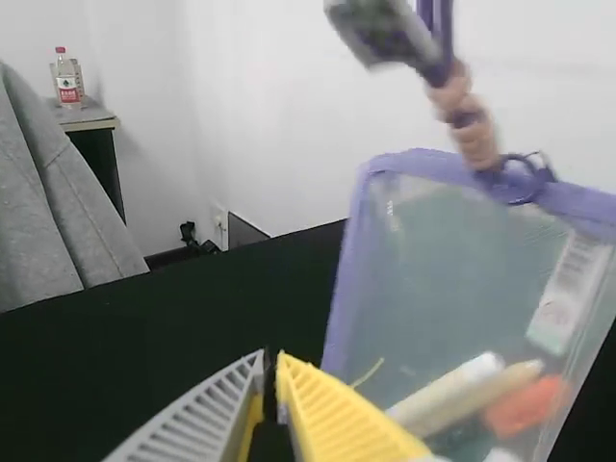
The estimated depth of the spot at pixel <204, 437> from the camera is 8.3 centimeters.
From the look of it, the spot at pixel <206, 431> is 8.4 centimeters from the camera.
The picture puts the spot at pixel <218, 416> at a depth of 8.9 centimeters.
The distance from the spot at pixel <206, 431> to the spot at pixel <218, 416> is 0.5 centimeters.
